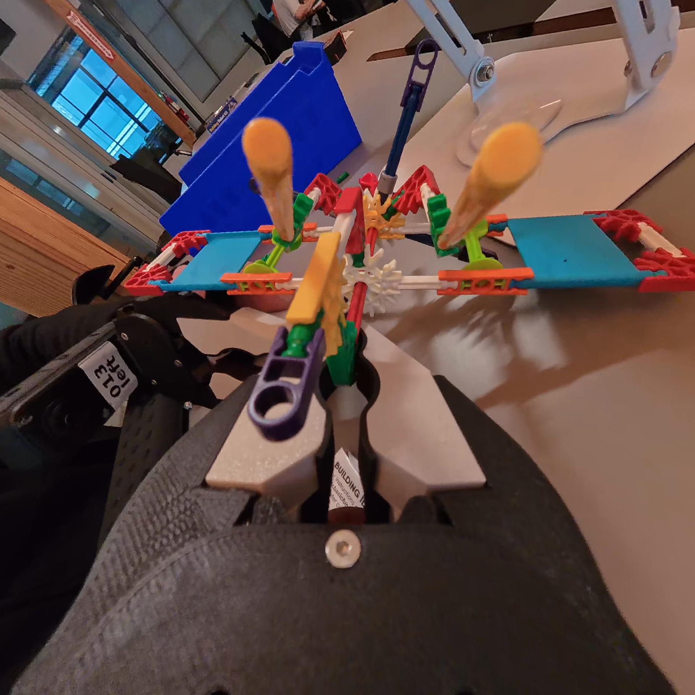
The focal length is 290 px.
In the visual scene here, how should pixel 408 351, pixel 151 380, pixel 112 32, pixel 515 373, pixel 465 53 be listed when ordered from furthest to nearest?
pixel 112 32 → pixel 465 53 → pixel 151 380 → pixel 408 351 → pixel 515 373

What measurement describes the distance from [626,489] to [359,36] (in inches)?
37.68

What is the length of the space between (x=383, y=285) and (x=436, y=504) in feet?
0.317

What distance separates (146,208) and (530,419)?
5.746 metres

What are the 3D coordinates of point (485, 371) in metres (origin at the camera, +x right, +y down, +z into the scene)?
(0.075, 0.013, 0.157)

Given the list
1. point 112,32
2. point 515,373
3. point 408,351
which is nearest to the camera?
point 515,373

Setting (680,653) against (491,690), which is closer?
(491,690)

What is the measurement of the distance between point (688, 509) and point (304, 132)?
442mm

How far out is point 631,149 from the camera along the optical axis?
6.51 inches

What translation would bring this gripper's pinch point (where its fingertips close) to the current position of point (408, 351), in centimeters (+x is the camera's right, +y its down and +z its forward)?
(3.9, 1.8, 3.9)

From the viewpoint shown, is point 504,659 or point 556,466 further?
point 556,466

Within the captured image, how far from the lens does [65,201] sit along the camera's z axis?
3.651 m

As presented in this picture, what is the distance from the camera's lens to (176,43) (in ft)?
16.222

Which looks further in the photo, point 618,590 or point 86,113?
point 86,113

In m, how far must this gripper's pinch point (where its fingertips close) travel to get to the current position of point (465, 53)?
0.270

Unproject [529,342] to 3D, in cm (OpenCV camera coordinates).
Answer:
(9.5, -0.3, 15.2)

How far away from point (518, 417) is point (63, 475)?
440mm

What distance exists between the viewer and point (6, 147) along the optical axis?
3.076 meters

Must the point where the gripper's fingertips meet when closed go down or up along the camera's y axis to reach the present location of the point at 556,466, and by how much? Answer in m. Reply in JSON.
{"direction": "down", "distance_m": 0.065}

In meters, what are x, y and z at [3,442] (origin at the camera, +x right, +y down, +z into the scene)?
(-0.162, 0.045, 0.138)

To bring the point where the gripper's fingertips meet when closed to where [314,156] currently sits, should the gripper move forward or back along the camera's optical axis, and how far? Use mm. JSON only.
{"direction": "forward", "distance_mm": 227}

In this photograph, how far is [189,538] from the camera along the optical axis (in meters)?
0.054

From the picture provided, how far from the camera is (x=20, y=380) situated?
34.4 cm

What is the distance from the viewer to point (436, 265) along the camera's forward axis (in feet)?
0.697

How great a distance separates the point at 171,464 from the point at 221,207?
0.405m

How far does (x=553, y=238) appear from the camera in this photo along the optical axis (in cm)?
13.1

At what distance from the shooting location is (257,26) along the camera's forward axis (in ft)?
11.018
